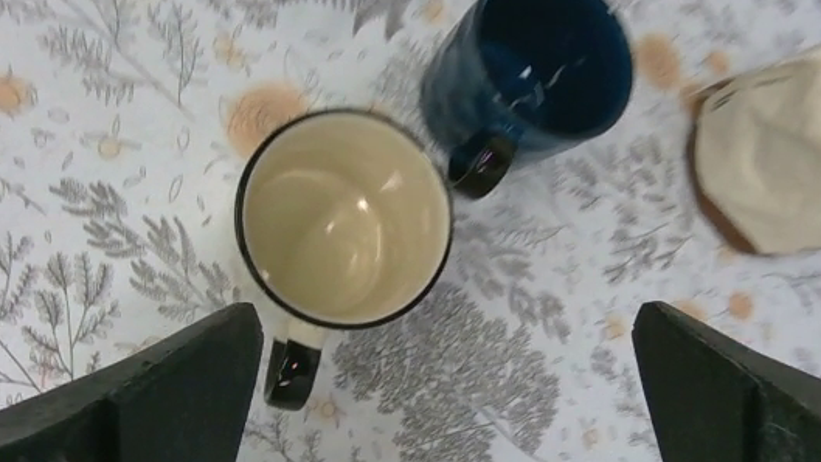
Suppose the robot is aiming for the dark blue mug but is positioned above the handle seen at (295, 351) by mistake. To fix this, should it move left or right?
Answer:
right
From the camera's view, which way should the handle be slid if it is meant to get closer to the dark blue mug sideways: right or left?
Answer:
right
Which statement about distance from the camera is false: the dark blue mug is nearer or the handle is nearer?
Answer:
the dark blue mug is nearer
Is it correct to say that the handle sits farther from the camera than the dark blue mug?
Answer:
no
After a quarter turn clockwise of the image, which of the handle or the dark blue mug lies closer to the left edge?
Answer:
the handle
